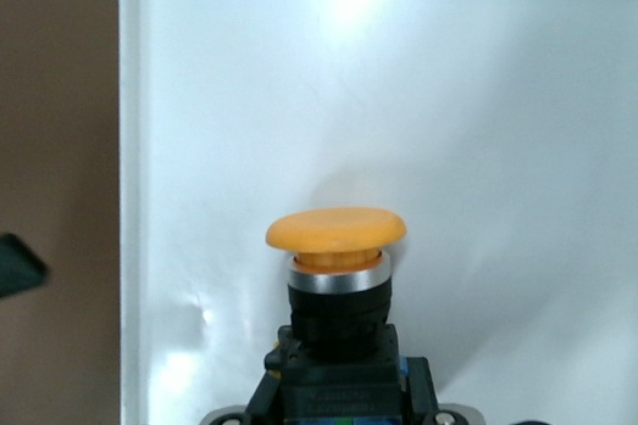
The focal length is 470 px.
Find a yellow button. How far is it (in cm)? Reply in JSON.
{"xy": [332, 239], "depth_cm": 12.8}
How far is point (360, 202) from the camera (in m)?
0.189
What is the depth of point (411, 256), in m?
0.193
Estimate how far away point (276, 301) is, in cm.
19.8
